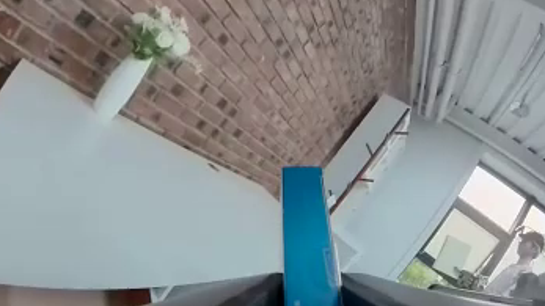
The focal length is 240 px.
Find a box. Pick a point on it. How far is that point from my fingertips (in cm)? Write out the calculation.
Where the fingertips would meet: pixel (323, 269), depth ≈ 11.0 cm
Box: pixel (310, 284), depth ≈ 9.7 cm
Ahead = object depth - fingertip depth = 9.7 - 11.0 = -1.3 cm
Right of the fingertips ≈ -0.7 cm
Down from the fingertips ≈ 0.2 cm
Distance = sqrt(ahead^2 + right^2 + down^2) = sqrt((-1.3)^2 + (-0.7)^2 + 0.2^2) = 1.5 cm
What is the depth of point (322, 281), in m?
0.098
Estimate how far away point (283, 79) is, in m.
1.045
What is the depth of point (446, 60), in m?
1.873
